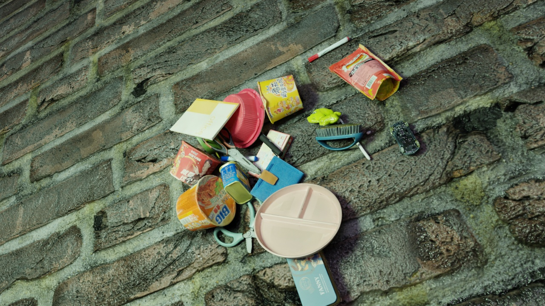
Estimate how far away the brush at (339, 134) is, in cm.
109.1
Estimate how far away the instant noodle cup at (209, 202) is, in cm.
112.2
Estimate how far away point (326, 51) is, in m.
1.266
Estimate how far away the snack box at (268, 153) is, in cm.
117.9
